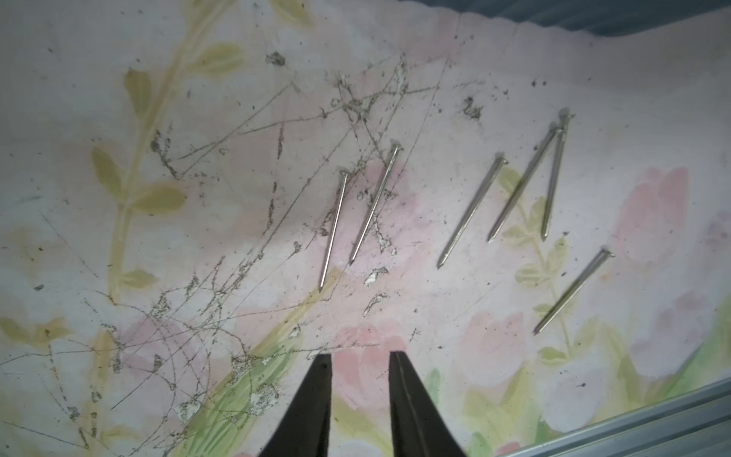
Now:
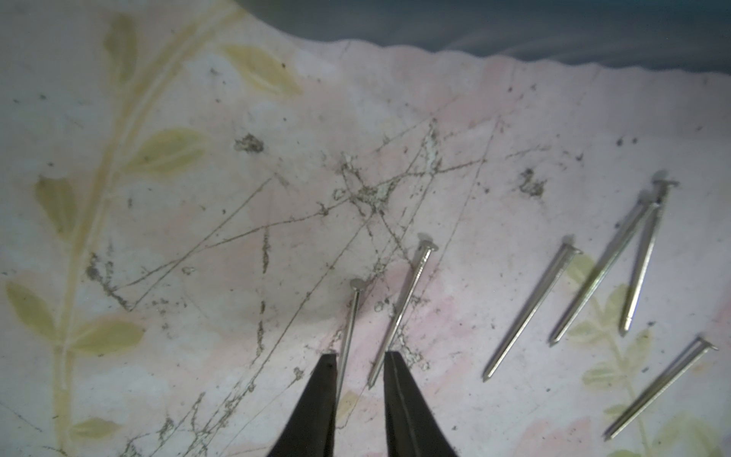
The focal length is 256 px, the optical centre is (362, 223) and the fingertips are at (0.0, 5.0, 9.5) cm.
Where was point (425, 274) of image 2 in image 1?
[394, 172]
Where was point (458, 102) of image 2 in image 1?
[420, 42]
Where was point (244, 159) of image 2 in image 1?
[271, 69]
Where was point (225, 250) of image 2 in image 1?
[252, 137]
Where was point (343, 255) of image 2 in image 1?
[335, 151]
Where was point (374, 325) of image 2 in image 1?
[355, 211]
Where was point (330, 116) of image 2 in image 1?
[332, 44]
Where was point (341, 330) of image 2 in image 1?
[331, 213]
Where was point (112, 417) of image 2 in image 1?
[152, 271]
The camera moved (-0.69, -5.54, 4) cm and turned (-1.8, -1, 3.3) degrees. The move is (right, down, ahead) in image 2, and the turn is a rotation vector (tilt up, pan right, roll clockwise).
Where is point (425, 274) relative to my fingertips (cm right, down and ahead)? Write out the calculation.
In image 1: (394, 172)
Lens distortion: small
With the camera's turn undone = (394, 172) rotated by (1.8, 1, -3.3) degrees = (396, 162)
Shift in y = 162 - 274 = -112 px
Pixels from centre = 162 - 223 = -61 px
Depth = (focal length * move down - pixels from centre * move ahead) / shift = (256 * (-5.54) - (-61) * 4) / (-112) = (-1418.24 - (-244)) / (-112) = -1174.24 / (-112) = 10.5 cm
Right of the camera = (x - centre x) * depth / focal length = (425 - 362) * 10.5 / 256 = 2.6 cm
Down from the camera = (y - centre y) * depth / focal length = (274 - 223) * 10.5 / 256 = 2.1 cm
Offset = (right, down, depth) - fingertips = (2.6, 2.1, 10.5) - (0.0, 5.0, 9.5) = (2.6, -2.9, 1.0) cm
Is that point where the fingertips would close? no
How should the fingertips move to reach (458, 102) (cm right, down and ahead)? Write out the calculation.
In image 1: (420, 42)
Lens distortion: small, but non-square pixels can throw off triangulation
Depth by eye ≈ 9.5 cm
Right of the camera ≈ 3.6 cm
Down from the camera ≈ -4.2 cm
Offset = (right, down, depth) - fingertips = (3.6, -4.2, 9.5) - (0.0, 5.0, 9.5) = (3.6, -9.2, 0.0) cm
Is that point where the fingertips would close? no
